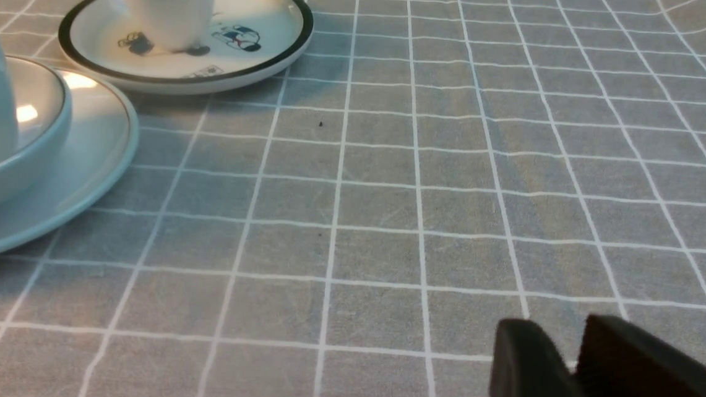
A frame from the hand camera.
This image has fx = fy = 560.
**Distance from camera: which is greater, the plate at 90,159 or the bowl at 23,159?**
plate

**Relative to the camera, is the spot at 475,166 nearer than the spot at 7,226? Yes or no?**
no

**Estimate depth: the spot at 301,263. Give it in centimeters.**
29.4

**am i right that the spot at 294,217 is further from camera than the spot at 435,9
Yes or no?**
no

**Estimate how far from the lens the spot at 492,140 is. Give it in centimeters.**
38.3

